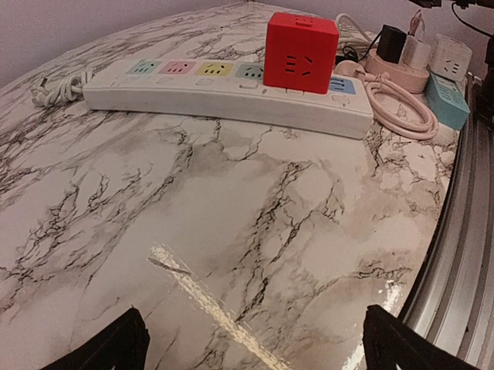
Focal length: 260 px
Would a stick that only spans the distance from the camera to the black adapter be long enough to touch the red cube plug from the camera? yes
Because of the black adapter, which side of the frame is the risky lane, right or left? right
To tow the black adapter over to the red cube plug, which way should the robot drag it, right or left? left
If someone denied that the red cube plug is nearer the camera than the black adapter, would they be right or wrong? wrong
